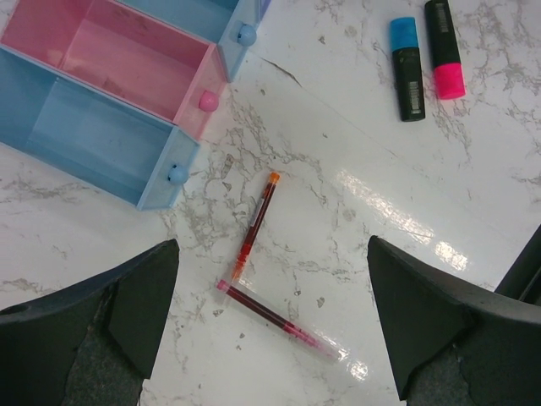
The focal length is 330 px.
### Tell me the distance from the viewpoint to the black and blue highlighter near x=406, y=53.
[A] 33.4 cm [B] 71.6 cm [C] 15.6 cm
[A] 33.4 cm

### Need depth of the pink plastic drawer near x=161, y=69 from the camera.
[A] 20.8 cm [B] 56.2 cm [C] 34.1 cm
[C] 34.1 cm

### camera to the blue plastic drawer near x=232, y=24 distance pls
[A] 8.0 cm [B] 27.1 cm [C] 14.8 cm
[B] 27.1 cm

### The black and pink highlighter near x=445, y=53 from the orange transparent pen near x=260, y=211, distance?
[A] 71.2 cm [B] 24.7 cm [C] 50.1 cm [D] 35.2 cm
[B] 24.7 cm

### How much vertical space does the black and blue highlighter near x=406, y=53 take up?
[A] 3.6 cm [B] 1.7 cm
[B] 1.7 cm

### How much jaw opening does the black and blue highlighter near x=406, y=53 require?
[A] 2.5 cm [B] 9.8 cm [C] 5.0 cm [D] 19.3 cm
[A] 2.5 cm

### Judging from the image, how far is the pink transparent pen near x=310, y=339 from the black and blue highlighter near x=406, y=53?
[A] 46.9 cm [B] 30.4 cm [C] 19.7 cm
[B] 30.4 cm

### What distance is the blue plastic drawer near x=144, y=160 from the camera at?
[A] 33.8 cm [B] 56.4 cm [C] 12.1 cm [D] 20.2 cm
[A] 33.8 cm

